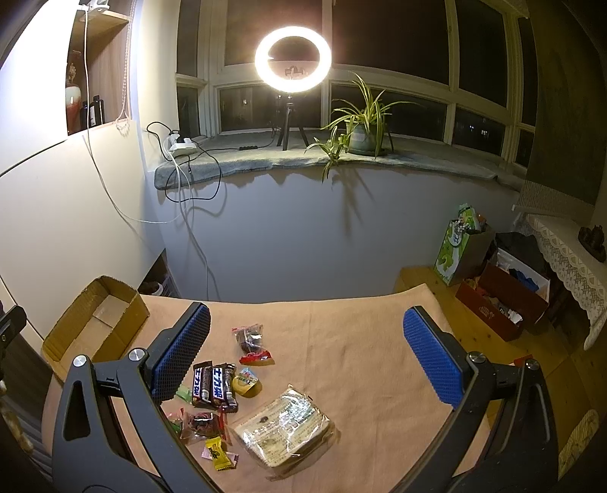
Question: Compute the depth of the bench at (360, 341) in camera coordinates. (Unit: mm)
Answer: 363 millimetres.

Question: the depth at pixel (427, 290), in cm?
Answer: 44.2 centimetres.

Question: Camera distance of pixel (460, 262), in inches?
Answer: 28.7 inches.

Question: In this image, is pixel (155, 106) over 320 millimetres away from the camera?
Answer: Yes.

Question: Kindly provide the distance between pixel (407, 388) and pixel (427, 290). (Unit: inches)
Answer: 9.1 inches.

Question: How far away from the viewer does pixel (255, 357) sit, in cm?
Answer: 32.3 centimetres.

